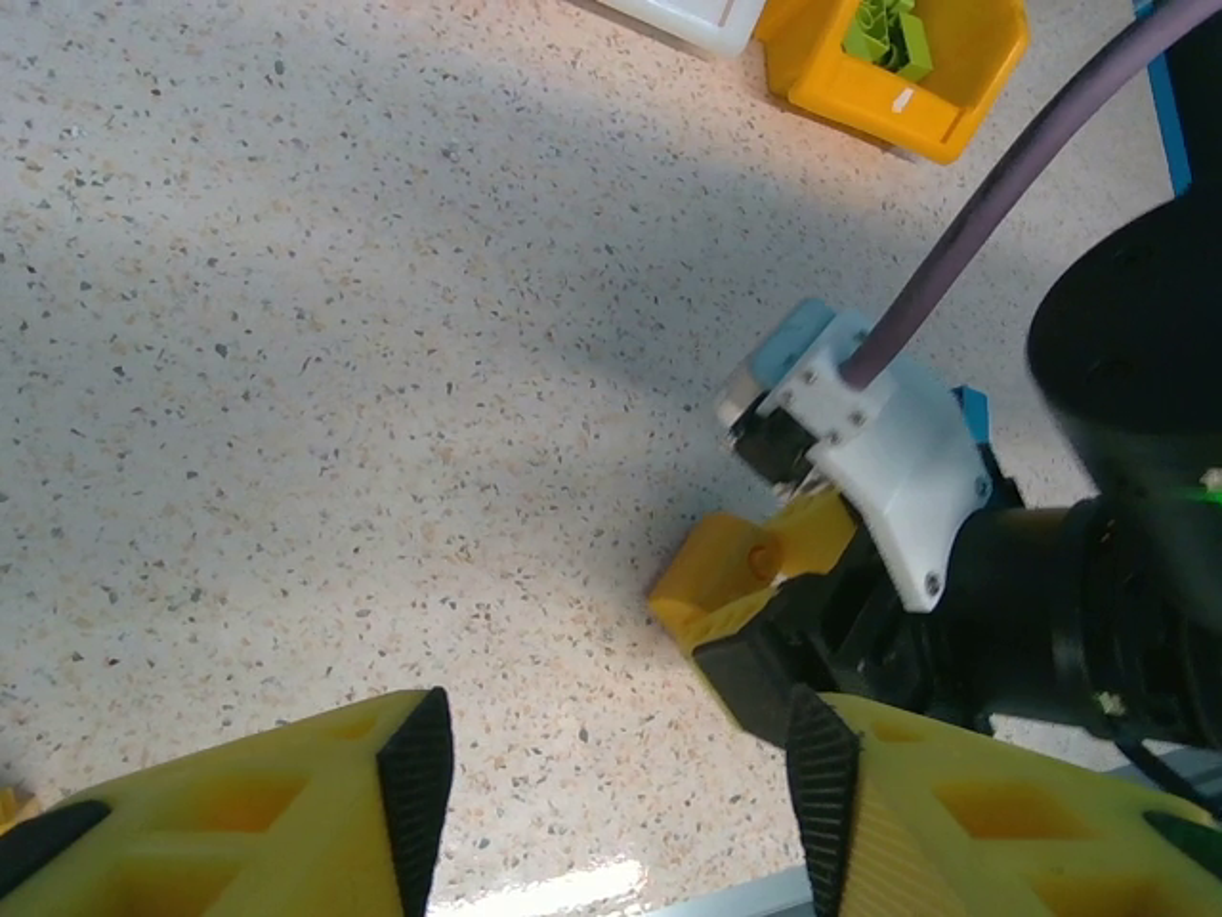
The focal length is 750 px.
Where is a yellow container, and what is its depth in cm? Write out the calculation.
Position in the image: (930, 119)
Edges: (768, 82), (1005, 82)
Size in the image = 1005 - 768 = 237 px
Real size: about 12.7 cm
Depth = focal length * real size / size in the image = 750 * 12.7 / 237 = 40.2 cm
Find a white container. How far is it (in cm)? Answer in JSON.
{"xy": [718, 27], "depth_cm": 32.4}
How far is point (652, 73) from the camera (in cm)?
34.6
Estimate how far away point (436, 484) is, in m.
0.254
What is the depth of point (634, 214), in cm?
32.3
